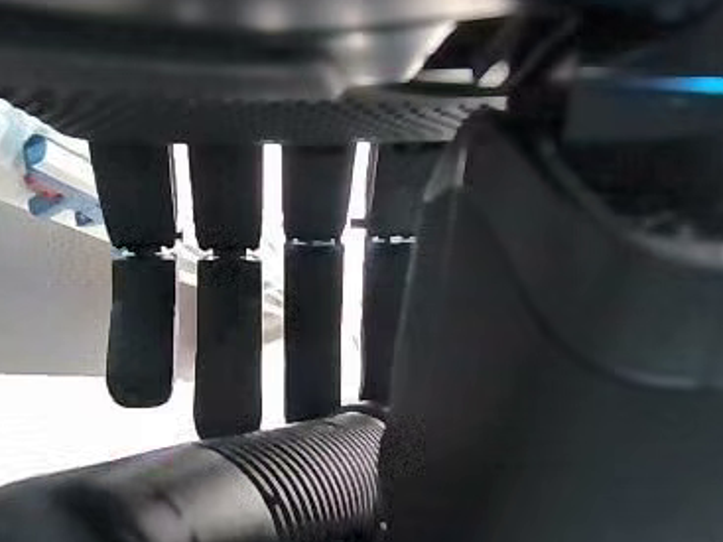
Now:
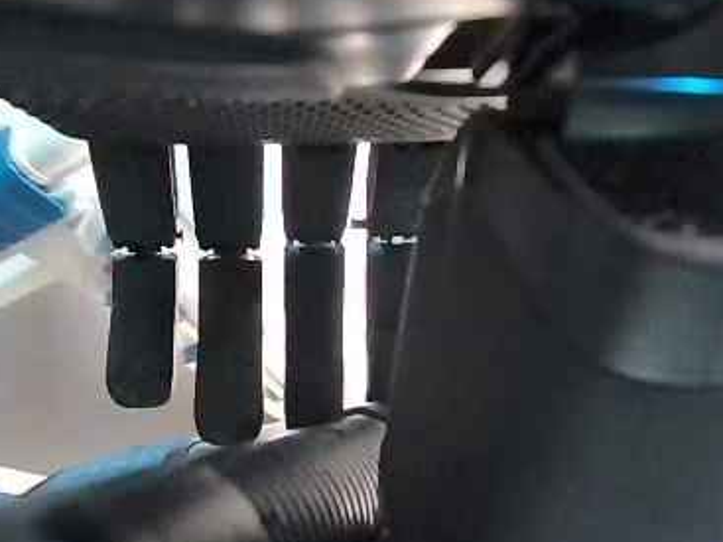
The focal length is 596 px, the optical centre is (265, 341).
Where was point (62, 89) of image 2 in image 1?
on the gripper
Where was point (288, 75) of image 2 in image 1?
on the gripper
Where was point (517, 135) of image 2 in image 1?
on the gripper
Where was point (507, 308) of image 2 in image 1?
on the gripper
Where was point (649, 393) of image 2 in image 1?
on the gripper
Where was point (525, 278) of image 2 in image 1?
on the gripper
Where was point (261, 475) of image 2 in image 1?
on the gripper
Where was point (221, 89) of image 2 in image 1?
on the gripper
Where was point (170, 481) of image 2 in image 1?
on the gripper
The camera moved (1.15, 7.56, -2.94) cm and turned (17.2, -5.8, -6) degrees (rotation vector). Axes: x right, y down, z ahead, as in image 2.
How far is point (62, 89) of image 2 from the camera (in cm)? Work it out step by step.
In image 1: it moves with the camera, so can't triangulate
Estimated depth ≈ 6.5 cm
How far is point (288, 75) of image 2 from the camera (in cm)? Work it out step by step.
In image 1: it moves with the camera, so can't triangulate
Estimated depth ≈ 6.1 cm
